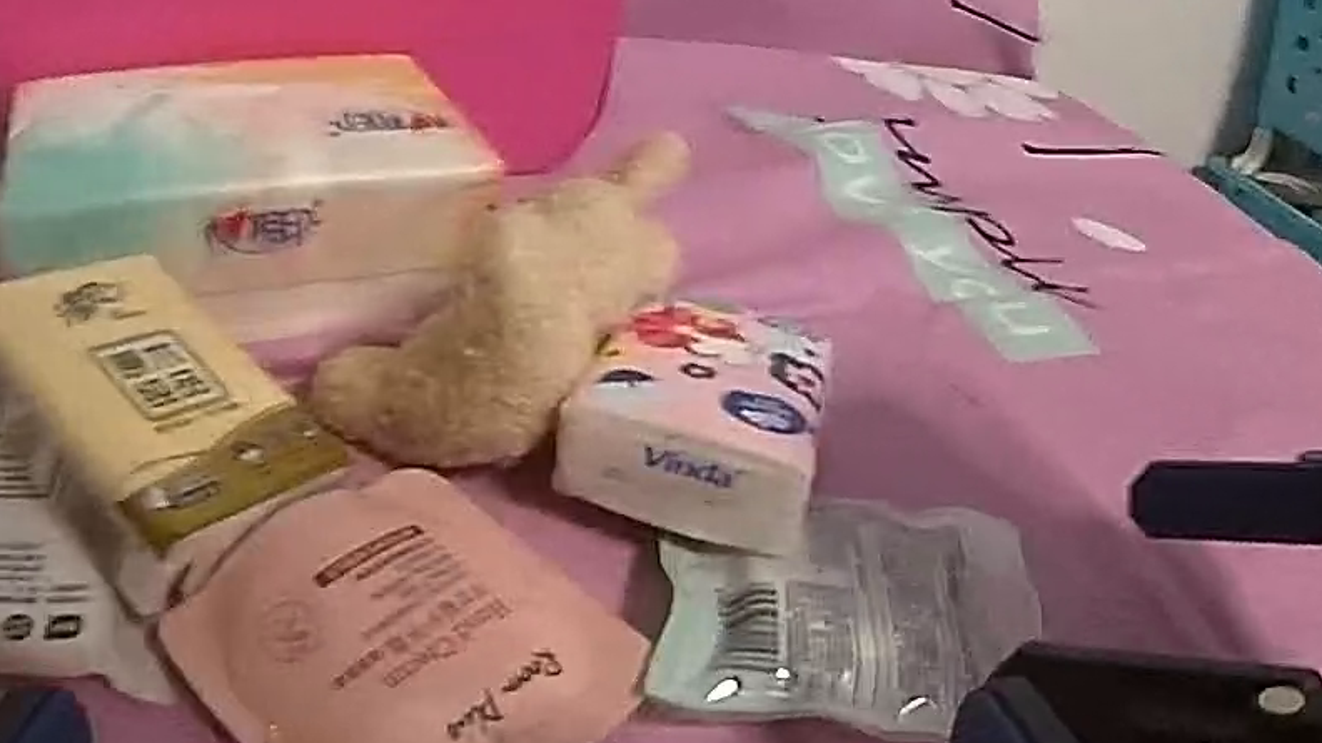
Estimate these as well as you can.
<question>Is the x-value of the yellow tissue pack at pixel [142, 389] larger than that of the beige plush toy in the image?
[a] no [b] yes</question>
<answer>[a] no</answer>
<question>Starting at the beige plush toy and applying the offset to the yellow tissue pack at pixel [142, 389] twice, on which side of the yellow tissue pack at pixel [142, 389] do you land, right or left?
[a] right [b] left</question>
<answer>[b] left</answer>
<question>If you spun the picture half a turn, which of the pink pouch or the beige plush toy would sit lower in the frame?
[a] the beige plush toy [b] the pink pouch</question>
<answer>[a] the beige plush toy</answer>
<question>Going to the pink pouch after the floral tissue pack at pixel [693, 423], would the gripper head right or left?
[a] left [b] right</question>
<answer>[a] left</answer>
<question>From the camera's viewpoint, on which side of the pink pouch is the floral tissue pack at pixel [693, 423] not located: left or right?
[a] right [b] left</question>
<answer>[b] left</answer>
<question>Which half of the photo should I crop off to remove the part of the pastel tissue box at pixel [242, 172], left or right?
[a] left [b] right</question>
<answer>[a] left</answer>
